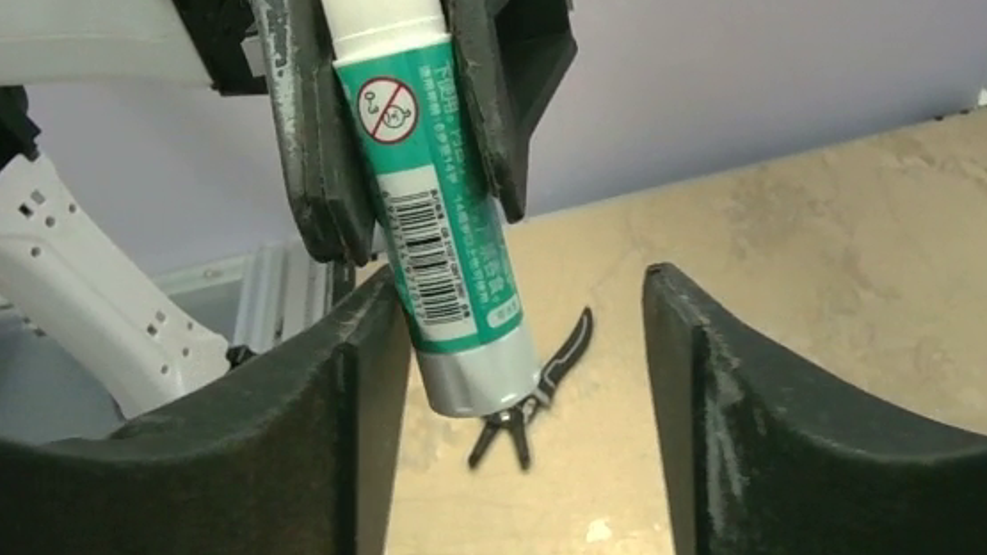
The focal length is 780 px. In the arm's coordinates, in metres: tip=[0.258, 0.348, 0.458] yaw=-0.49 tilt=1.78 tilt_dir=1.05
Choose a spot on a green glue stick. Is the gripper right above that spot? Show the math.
Green glue stick: pixel (427, 203)
Going straight down, the gripper lands at: (527, 332)
Gap right in the image ≈ -0.009 m
Gap up in the image ≈ -0.011 m (as if seen from straight overhead; perspective puts the point's pixel above the landing spot)
Image right, in the arm's axes = (cos(yaw), sin(yaw)) = (cos(-0.49), sin(-0.49)) = (0.882, -0.471)
Image up, in the arm's axes = (-sin(yaw), cos(yaw)) = (0.471, 0.882)
Move = gap right · image right + gap up · image up = -0.009 · (0.882, -0.471) + (-0.011) · (0.471, 0.882) = (-0.013, -0.005) m
New position = tip + move = (0.258, 0.348) + (-0.013, -0.005) = (0.245, 0.343) m
Length of the move = √((-0.013)² + (-0.005)²) = 0.014 m
Lined up (within 0.02 m)? 0.014 < 0.02, so yes
